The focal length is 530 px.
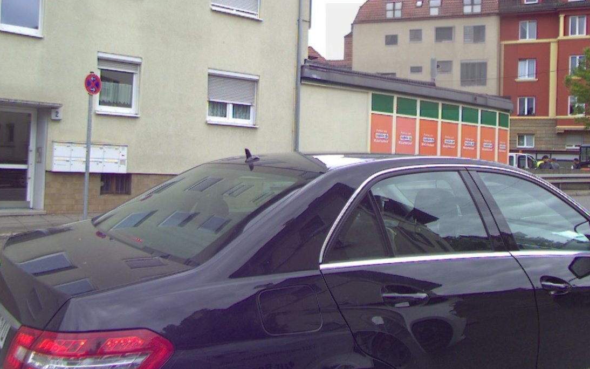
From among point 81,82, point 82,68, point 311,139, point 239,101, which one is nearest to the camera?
point 81,82

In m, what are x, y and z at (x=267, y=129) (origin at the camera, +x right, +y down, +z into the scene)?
(-0.80, -1.51, 15.11)

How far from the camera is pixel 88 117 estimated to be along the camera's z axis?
11960mm

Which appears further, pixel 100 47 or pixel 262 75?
pixel 262 75

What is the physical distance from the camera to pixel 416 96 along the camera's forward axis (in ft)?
62.0

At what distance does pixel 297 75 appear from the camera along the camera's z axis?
1568cm

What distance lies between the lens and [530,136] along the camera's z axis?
4912 centimetres

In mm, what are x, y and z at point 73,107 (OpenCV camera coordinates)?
(-5096, -1688, 11763)

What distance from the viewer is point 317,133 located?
16346 millimetres

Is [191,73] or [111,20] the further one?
[191,73]

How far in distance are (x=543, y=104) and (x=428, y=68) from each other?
10287mm

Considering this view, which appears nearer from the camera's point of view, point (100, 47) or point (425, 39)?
point (100, 47)

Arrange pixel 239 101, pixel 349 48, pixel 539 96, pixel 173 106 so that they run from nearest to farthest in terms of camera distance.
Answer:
pixel 173 106 < pixel 239 101 < pixel 539 96 < pixel 349 48

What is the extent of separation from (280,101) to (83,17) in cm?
592

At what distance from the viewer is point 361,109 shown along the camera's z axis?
17.4 metres

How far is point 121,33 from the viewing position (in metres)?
12.3

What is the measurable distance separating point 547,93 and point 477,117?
31.7 meters

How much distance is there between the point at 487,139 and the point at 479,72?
1215 inches

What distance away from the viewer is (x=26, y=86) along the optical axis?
1105 centimetres

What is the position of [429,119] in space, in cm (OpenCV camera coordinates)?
(477, -225, 1933)

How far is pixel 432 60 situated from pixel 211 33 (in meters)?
40.8

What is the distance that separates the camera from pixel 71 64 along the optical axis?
11639 mm

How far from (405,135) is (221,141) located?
23.8 ft
